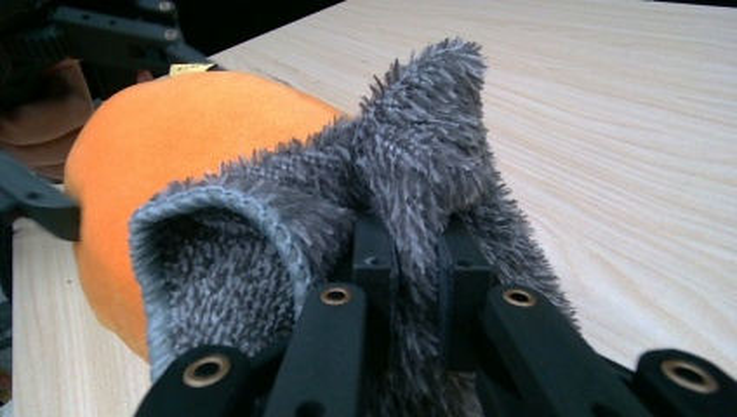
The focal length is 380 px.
Which is the more distant of the spot at <86, 176> and the spot at <169, 348>?
Answer: The spot at <86, 176>.
Estimate the true distance between the spot at <372, 226> and the spot at <574, 112>.
Answer: 24.1cm.
Which lies at a shorter distance from the camera: the spot at <428, 56> or the spot at <544, 297>?
Answer: The spot at <544, 297>.
How far into the scene is the spot at <372, 226>, counting from the camera?
Answer: 9.1cm.
depth from camera for the spot at <484, 277>
Answer: 7.4cm.
